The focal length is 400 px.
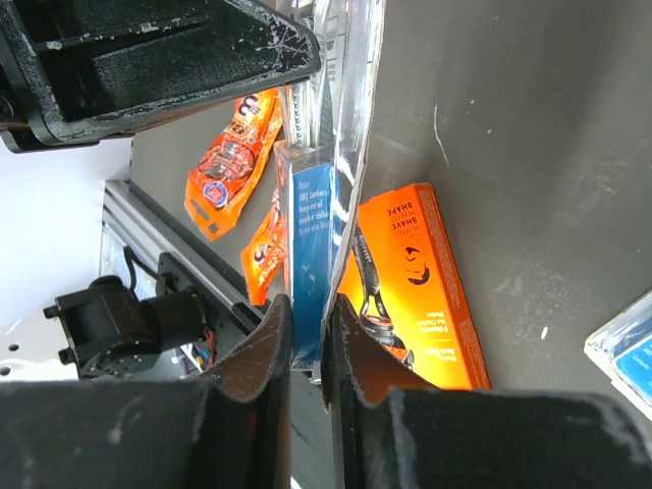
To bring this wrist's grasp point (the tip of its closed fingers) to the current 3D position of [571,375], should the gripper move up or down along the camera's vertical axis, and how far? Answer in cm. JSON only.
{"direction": "down", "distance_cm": 5.2}

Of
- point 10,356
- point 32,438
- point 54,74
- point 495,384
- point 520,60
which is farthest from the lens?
point 10,356

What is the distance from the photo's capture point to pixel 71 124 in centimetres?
11.1

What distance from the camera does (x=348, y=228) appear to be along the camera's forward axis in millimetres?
118

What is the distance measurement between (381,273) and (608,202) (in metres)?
0.135

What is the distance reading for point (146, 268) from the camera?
55.9cm

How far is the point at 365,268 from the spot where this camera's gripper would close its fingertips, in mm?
137

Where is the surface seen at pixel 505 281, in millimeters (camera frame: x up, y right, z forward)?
(-20, 109, 241)

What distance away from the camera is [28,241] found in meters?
0.604

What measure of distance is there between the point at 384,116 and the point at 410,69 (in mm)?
34

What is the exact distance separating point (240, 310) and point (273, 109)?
0.215 m

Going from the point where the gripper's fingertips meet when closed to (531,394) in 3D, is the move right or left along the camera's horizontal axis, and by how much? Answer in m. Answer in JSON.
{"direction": "right", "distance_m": 0.021}

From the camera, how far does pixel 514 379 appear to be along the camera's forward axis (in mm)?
246

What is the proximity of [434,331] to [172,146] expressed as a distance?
0.383 meters

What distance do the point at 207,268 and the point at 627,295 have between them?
1.317 feet

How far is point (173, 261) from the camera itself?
500mm

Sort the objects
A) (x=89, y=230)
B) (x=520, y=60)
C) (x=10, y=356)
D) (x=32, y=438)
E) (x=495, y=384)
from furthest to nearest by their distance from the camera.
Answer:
(x=89, y=230)
(x=10, y=356)
(x=495, y=384)
(x=520, y=60)
(x=32, y=438)

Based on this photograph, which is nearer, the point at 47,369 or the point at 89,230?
the point at 47,369

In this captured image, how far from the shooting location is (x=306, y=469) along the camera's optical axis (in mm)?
384

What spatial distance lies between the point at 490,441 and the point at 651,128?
222 millimetres

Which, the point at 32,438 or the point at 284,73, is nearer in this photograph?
the point at 32,438

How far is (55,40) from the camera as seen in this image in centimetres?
11.0

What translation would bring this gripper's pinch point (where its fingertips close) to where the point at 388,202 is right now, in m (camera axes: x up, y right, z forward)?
(0.050, 0.044, 0.111)

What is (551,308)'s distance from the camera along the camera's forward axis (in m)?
0.226

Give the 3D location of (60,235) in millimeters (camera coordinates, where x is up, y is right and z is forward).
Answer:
(19, -426, 635)

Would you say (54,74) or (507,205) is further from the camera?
(507,205)

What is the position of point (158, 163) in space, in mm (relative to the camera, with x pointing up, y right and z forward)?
(108, -215, 509)
